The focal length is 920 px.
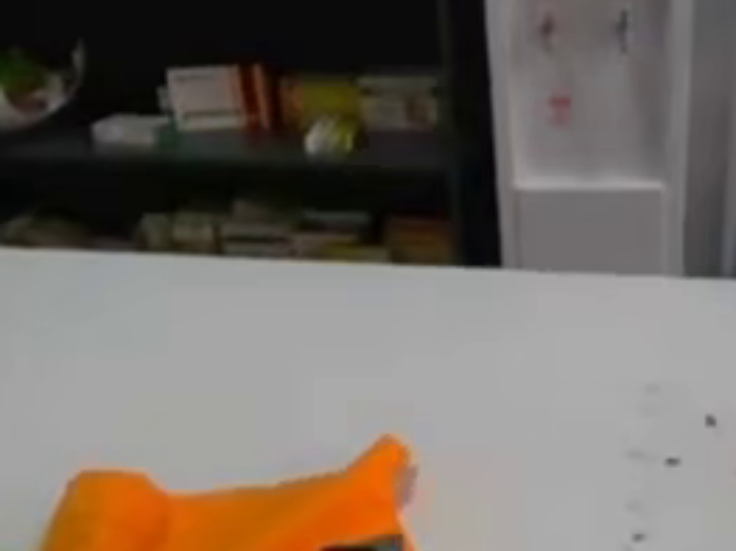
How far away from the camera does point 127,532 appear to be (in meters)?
0.343

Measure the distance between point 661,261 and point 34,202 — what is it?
1.430 m

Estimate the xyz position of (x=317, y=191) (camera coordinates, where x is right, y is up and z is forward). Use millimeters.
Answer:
(-91, 165, 1905)

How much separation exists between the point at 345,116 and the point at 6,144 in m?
0.630

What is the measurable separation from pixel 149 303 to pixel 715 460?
0.317m

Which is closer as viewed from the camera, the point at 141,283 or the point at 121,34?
the point at 141,283

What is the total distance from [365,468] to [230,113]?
1.553m

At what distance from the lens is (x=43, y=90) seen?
1931 millimetres

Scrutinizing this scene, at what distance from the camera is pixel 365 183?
1857mm

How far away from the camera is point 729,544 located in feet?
0.997

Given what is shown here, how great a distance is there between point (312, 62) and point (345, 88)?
0.108 meters

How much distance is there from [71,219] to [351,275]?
5.900 feet

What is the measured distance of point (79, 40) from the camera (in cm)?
196.3

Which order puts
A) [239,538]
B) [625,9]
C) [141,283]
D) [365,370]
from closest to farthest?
1. [239,538]
2. [365,370]
3. [141,283]
4. [625,9]

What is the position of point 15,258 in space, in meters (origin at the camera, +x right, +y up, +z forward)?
(-0.208, 0.008, 0.603)

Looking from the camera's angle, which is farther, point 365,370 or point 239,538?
point 365,370

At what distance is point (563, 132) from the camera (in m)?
1.414

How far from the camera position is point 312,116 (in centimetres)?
178.9

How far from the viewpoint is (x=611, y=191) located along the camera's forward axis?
4.623ft

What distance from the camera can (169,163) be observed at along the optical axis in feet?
5.716

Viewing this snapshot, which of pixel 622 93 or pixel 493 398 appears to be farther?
pixel 622 93

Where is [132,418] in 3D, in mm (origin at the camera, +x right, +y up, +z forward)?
(-102, -64, 430)

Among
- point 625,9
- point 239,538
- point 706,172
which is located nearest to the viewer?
point 239,538
